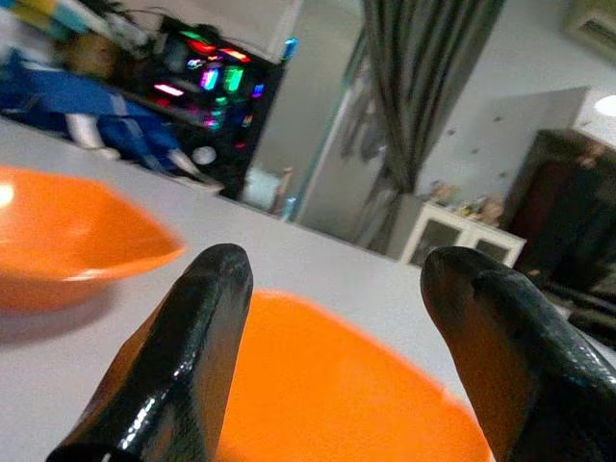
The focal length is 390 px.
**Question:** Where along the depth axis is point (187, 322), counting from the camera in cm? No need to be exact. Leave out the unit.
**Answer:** 6

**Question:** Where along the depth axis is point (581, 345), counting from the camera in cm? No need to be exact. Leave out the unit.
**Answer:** 6

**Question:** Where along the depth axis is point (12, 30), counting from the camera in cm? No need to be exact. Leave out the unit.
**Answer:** 86

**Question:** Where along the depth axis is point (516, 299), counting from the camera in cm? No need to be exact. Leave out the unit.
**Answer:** 7

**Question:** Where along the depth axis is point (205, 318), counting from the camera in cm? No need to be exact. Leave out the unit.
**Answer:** 7

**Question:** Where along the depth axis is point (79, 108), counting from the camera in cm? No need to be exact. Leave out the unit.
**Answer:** 82

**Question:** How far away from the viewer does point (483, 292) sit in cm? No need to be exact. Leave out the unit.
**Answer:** 8

